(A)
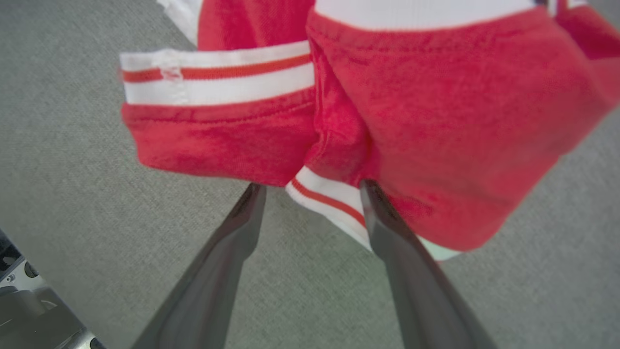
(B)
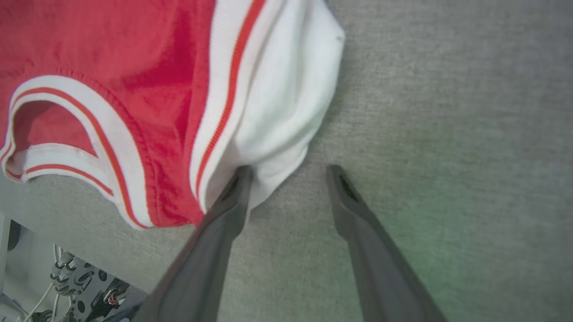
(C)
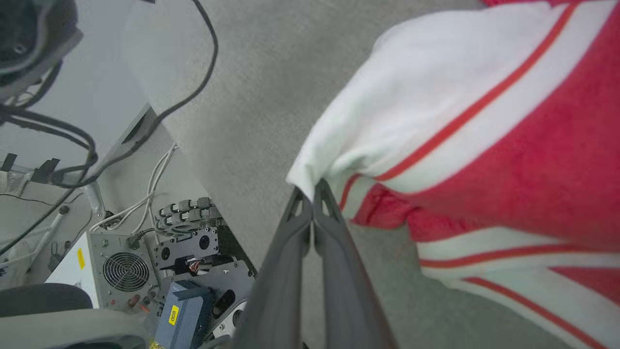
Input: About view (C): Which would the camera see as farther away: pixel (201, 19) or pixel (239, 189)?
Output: pixel (201, 19)
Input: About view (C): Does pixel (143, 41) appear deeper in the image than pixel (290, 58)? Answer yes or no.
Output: yes
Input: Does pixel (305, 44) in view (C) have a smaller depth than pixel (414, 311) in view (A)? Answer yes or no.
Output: no
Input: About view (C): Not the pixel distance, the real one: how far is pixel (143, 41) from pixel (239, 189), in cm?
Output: 26
